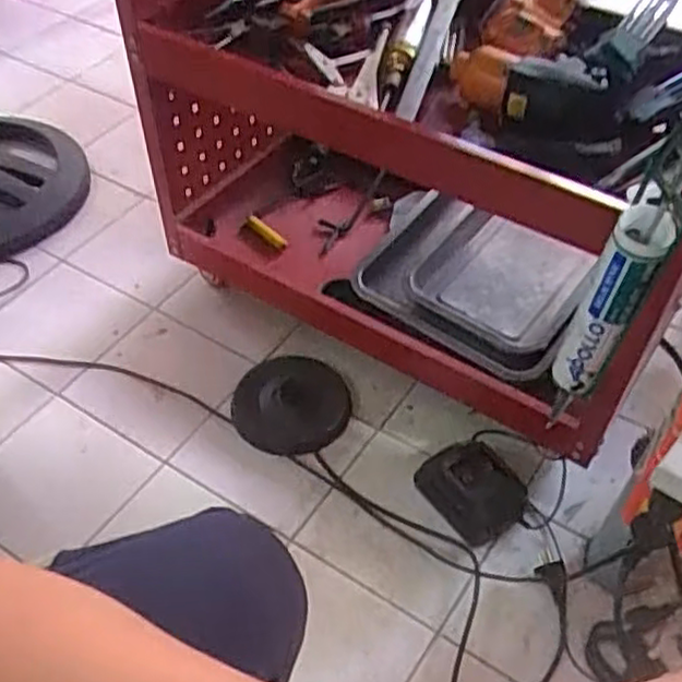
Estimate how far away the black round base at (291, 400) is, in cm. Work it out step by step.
Opposite edges: (230, 406), (352, 406)
True size ≈ 16.7 cm
Size in pixels = 352 - 230 = 122 px
Focal length ≈ 760 px
Distance from the camera = focal length × true size / size in pixels = 760 × 16.7 / 122 = 104.0 cm
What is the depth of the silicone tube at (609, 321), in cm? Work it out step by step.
Opposite edges: (662, 202), (554, 416)
True size ≈ 22.8 cm
Size in pixels = √((662 - 554)² + (416 - 202)²) = 240 px
Distance from the camera = focal length × true size / size in pixels = 760 × 22.8 / 240 = 72.2 cm
